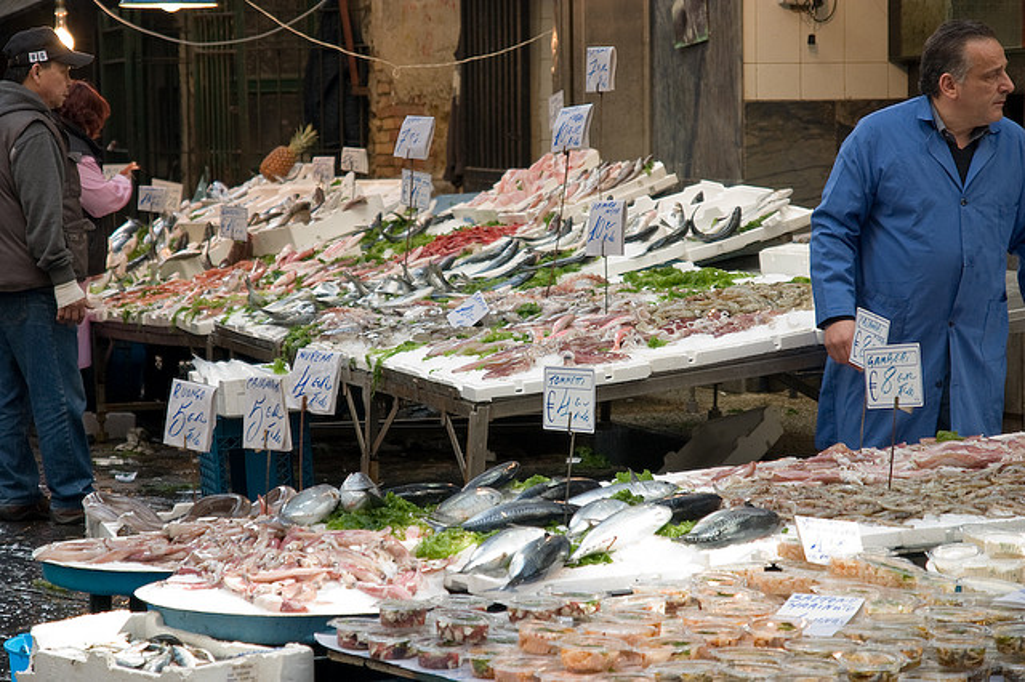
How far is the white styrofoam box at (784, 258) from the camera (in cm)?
1498.4
